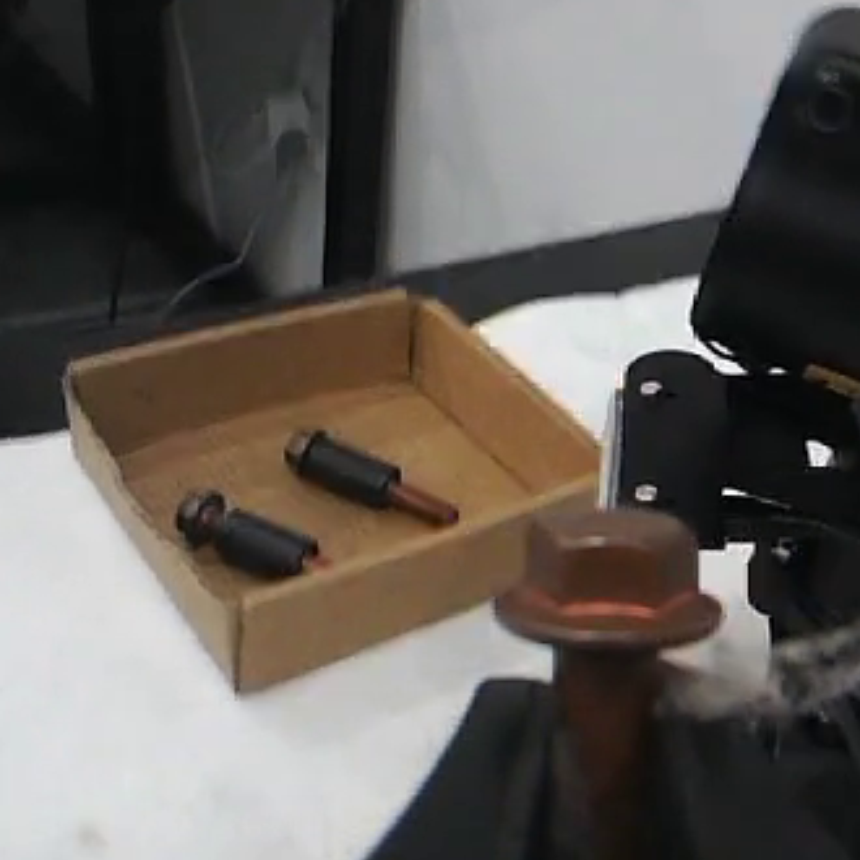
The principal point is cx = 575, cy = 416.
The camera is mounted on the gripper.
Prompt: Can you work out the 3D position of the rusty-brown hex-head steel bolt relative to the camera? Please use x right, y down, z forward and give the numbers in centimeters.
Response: (0.2, 1.5, 10.6)

